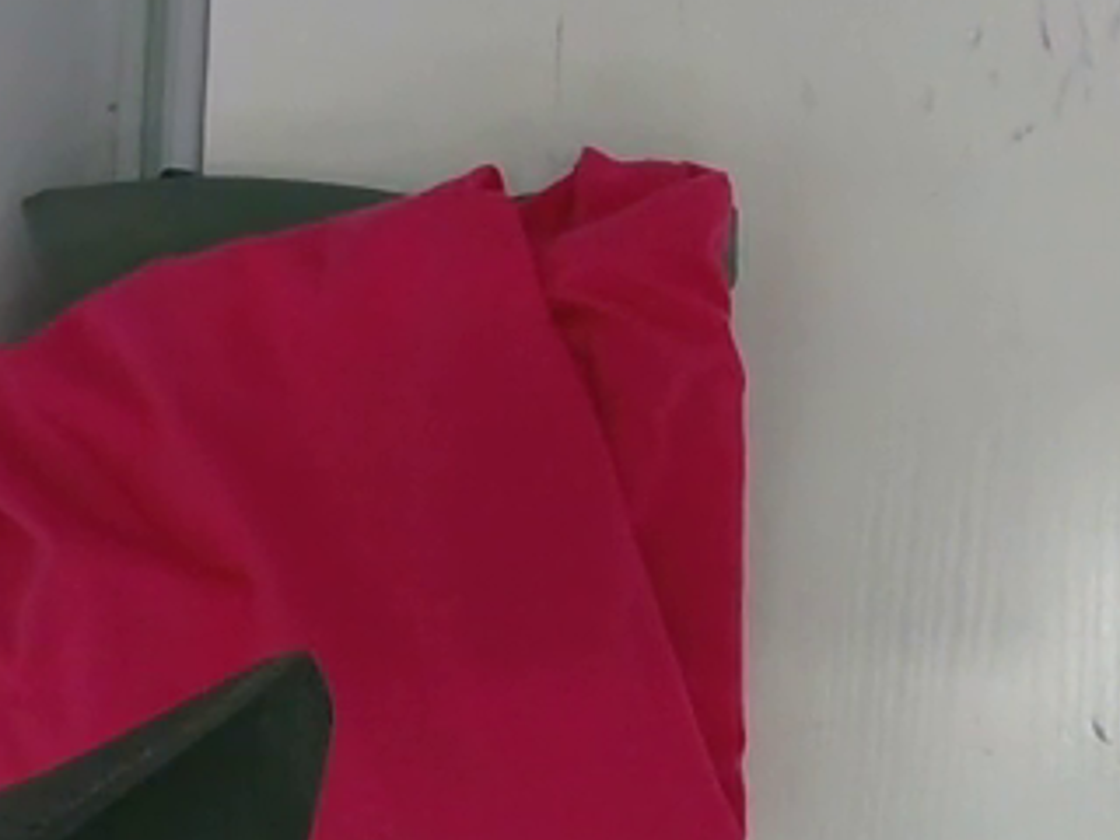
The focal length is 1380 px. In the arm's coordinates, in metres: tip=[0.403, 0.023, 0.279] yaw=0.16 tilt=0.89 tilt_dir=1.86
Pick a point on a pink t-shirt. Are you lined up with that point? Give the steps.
Pink t-shirt: at (362, 523)
Spot straight below the gripper: (873, 580)
Error right in the picture ≈ -0.137 m
Error up in the picture ≈ 0.018 m
Picture right, in the arm's axes = (cos(yaw), sin(yaw)) = (cos(0.16), sin(0.16)) = (0.987, 0.159)
Picture up, in the arm's axes = (-sin(yaw), cos(yaw)) = (-0.159, 0.987)
Move = error right × picture right + error up × picture up = -0.137 × (0.987, 0.159) + 0.018 × (-0.159, 0.987) = (-0.138, -0.004) m
Goal = tip + move = (0.403, 0.023) + (-0.138, -0.004) = (0.265, 0.019) m
Length of the move = √((-0.138)² + (-0.004)²) = 0.138 m
Lined up (within 0.02 m)? 0.138 ≥ 0.02, so no
